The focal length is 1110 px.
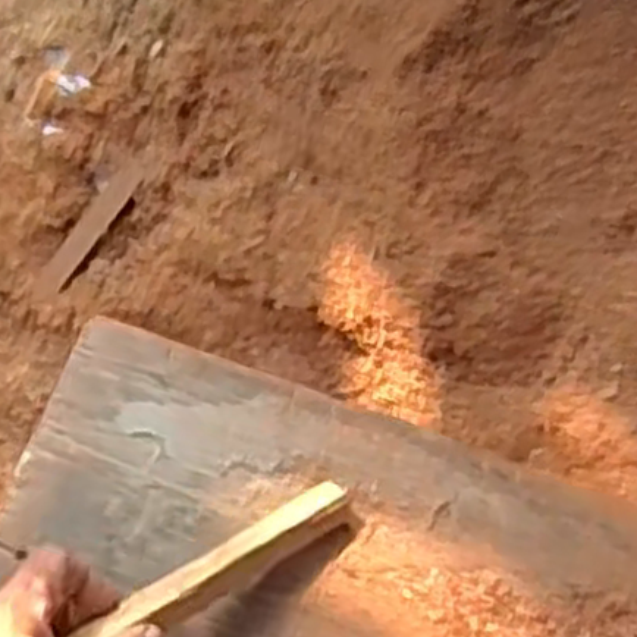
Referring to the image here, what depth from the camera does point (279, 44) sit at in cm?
103.2

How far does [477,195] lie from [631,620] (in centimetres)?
42.5

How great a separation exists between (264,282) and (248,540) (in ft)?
1.480

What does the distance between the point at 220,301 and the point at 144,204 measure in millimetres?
135

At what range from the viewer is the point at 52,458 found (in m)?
0.673

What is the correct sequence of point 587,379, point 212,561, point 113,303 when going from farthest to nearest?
point 113,303
point 587,379
point 212,561

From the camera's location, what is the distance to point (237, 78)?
106.6cm

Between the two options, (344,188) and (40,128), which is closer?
(344,188)

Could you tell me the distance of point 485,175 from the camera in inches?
37.70

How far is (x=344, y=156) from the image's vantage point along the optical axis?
3.288ft

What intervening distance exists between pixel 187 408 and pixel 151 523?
0.068 m

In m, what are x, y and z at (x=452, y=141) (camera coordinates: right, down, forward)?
(0.118, -0.156, 0.960)

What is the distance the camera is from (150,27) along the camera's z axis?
1103mm

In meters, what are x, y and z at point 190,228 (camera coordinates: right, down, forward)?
(-0.128, -0.091, 1.107)

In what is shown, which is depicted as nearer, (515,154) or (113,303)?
(515,154)

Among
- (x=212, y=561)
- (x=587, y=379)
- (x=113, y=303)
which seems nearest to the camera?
(x=212, y=561)

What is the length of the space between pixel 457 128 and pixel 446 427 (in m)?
0.262

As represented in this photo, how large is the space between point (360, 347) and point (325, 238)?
104 millimetres

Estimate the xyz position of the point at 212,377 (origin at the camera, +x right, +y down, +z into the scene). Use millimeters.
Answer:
(-64, 35, 680)

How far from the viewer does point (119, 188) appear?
1146mm

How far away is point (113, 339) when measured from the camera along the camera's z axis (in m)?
0.684

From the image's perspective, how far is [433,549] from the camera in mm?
647
